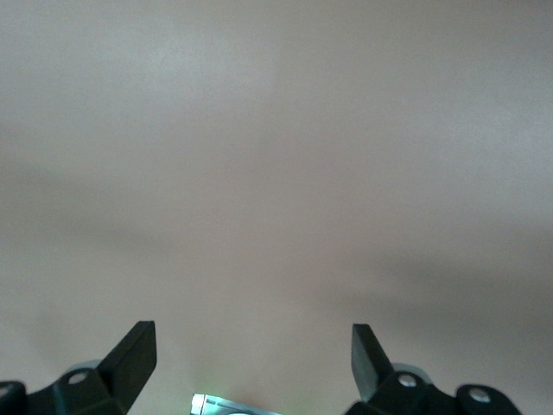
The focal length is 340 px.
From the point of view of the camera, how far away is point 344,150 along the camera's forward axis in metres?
0.539

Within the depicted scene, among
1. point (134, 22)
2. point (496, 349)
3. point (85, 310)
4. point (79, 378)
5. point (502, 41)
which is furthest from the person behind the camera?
point (85, 310)

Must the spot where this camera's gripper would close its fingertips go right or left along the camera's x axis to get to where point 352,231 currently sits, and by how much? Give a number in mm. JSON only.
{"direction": "right", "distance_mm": 134}

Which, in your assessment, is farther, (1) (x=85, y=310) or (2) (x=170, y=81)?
(1) (x=85, y=310)

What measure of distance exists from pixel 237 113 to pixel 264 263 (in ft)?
0.844

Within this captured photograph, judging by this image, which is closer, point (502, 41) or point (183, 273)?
point (502, 41)

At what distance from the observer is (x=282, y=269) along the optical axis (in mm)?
586

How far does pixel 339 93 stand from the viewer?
1.717 feet

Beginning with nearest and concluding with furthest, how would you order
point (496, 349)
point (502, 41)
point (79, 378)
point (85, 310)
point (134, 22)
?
point (79, 378) → point (502, 41) → point (134, 22) → point (496, 349) → point (85, 310)

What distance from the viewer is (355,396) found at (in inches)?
24.39

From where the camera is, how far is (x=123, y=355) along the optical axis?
12.0cm

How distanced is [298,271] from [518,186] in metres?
0.379

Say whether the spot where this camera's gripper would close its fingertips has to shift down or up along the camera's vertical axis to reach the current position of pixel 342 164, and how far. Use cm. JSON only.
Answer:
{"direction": "up", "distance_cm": 13.1}

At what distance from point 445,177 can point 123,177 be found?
0.540 m

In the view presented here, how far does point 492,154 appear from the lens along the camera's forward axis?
0.519m

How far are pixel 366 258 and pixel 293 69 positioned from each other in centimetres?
33.1

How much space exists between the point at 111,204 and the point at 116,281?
0.146 meters

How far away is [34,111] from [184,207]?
308mm

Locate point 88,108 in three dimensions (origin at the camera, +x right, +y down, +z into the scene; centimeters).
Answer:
(-32.3, -17.1, 56.4)

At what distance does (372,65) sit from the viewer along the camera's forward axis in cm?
51.1

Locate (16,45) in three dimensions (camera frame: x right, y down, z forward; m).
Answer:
(-0.438, -0.273, 0.555)

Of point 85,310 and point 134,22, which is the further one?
point 85,310

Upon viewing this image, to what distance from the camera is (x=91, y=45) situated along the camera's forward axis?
544 millimetres

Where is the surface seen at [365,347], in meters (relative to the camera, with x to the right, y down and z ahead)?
(0.032, 0.052, 0.125)

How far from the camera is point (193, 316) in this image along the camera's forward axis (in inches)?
24.40

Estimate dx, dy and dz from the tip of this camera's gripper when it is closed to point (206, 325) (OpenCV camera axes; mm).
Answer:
(-123, 157, 457)

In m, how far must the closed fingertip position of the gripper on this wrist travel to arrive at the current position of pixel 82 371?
0.075
